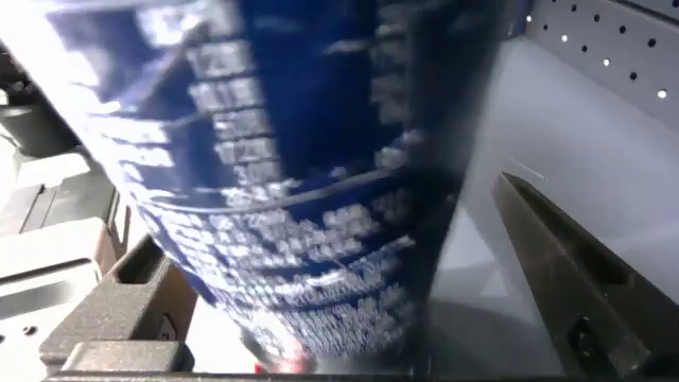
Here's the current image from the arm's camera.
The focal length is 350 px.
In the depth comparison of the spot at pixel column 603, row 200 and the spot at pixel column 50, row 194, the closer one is the spot at pixel column 603, row 200.
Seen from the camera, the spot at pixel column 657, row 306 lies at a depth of 2.7 in.
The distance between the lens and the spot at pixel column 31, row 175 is 16.0 in.
